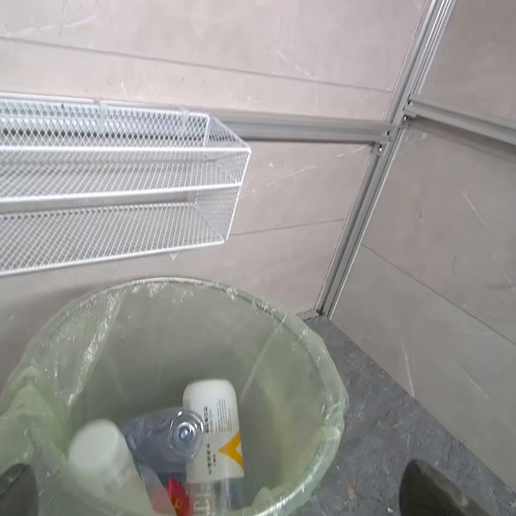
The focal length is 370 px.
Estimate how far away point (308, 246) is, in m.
0.821
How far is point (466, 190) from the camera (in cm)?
66.9
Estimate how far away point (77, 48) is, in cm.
41.6
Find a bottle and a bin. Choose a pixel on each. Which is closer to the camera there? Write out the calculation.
Bottle: pixel (162, 435), depth ≈ 38.5 cm
Bin: pixel (148, 336), depth ≈ 44.1 cm
Compare the depths: 38.5 < 44.1
Answer: bottle
